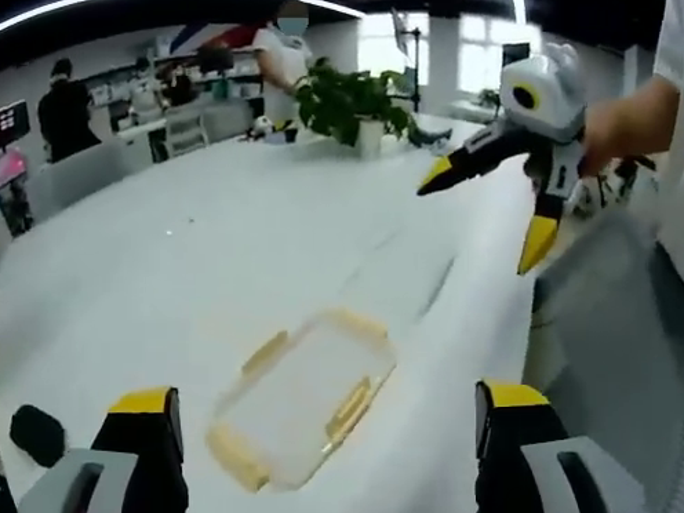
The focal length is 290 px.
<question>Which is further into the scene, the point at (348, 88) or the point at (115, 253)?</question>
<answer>The point at (348, 88).</answer>
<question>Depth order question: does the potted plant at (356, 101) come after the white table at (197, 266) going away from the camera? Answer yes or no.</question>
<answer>Yes.</answer>
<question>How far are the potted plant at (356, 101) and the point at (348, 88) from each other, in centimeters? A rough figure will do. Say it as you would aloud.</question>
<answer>Five centimetres.</answer>
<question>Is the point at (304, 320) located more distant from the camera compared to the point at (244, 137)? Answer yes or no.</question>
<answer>No.</answer>
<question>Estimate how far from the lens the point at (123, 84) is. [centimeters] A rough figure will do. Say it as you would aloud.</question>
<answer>Two hundred ninety-seven centimetres.</answer>
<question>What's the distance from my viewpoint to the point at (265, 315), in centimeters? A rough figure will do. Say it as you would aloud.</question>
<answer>Thirty-three centimetres.</answer>
